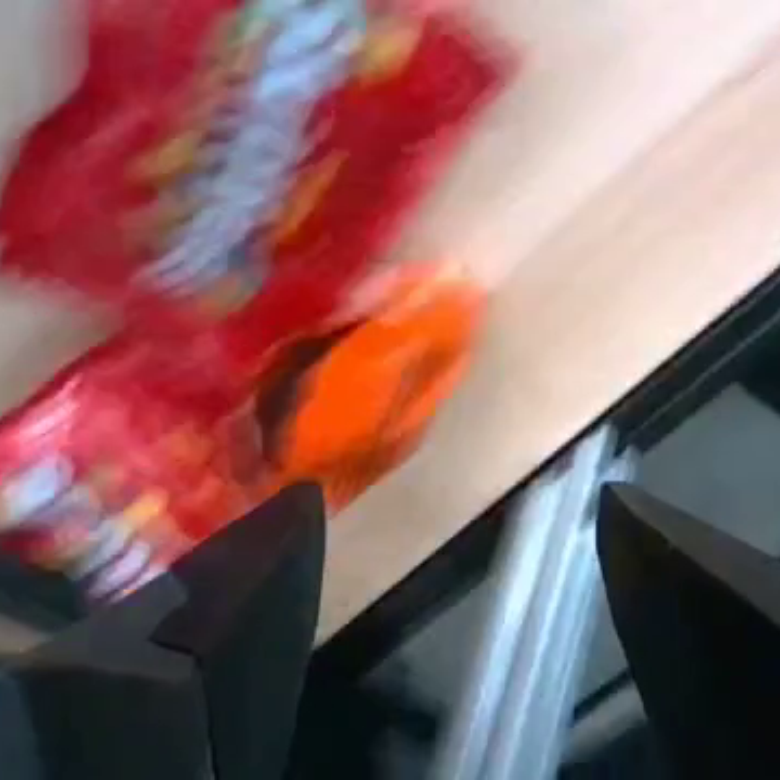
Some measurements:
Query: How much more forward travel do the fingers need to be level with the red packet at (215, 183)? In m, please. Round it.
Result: 0.03
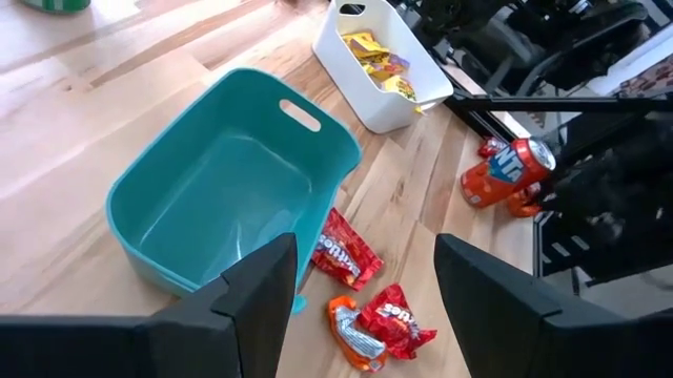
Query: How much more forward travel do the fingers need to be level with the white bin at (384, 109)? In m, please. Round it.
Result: 0.37
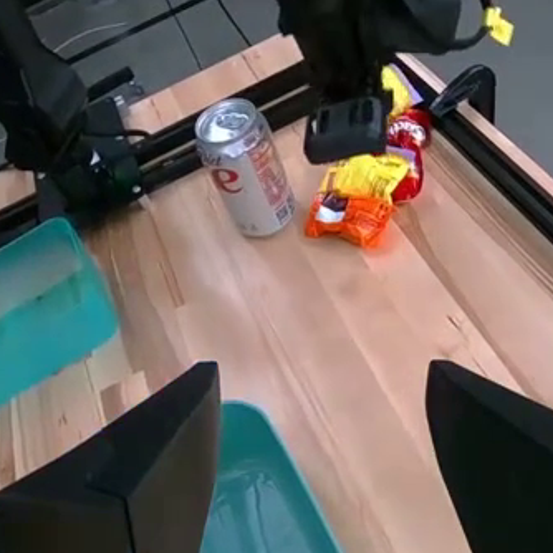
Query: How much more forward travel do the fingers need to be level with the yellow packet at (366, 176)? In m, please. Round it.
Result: 0.41
